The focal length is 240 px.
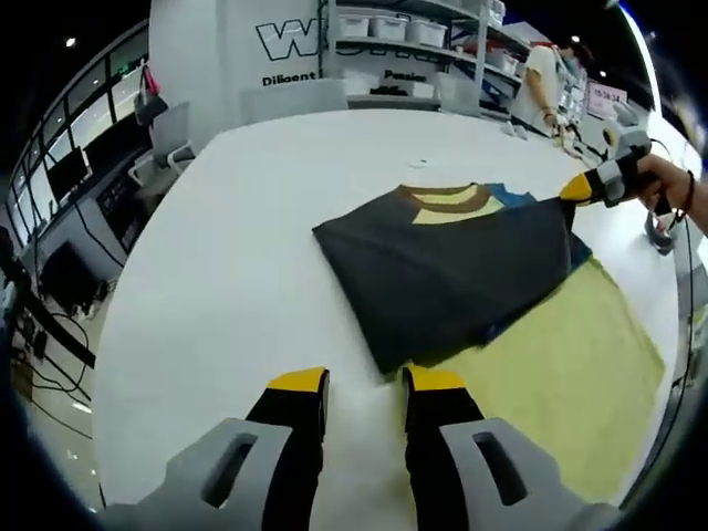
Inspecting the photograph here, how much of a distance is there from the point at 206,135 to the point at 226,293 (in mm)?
2339

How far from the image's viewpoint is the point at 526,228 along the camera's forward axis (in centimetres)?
23.4

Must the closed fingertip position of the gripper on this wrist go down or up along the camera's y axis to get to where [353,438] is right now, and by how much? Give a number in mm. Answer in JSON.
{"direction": "down", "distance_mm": 48}

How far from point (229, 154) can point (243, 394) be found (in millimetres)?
518

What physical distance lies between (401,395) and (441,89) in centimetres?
225.6

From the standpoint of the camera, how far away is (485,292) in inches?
6.64

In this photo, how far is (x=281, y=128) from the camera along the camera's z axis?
1.885 feet

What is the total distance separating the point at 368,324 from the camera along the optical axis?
0.152 m

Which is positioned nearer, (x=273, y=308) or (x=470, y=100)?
(x=273, y=308)

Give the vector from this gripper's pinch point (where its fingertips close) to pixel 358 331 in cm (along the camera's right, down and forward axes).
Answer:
(0.2, -0.5, 3.4)

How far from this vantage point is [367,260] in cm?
19.3

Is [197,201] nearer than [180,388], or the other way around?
[180,388]

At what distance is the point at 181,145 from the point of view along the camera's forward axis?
1.217 m

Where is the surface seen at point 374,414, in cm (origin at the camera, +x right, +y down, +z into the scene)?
(0.9, 8.7, 11.8)

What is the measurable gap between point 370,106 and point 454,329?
2.369 metres

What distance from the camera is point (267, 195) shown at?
288mm

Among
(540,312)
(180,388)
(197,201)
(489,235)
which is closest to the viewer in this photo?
(180,388)

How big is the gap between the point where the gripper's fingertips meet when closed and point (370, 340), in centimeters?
2.4

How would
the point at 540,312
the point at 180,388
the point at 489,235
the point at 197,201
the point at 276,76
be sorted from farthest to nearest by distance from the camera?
the point at 276,76, the point at 197,201, the point at 489,235, the point at 540,312, the point at 180,388

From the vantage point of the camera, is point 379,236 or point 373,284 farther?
point 379,236

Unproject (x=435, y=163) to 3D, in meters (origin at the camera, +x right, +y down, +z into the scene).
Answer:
(0.134, -0.181, 0.372)

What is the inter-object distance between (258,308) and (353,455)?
126mm

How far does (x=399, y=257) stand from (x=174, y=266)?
23.8cm

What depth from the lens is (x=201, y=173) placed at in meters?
0.376

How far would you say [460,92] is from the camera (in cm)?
158.6

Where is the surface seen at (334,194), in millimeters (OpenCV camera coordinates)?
(-31, -89, 284)

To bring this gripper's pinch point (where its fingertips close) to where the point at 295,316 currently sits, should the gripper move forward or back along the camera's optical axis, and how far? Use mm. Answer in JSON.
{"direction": "forward", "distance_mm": 41}
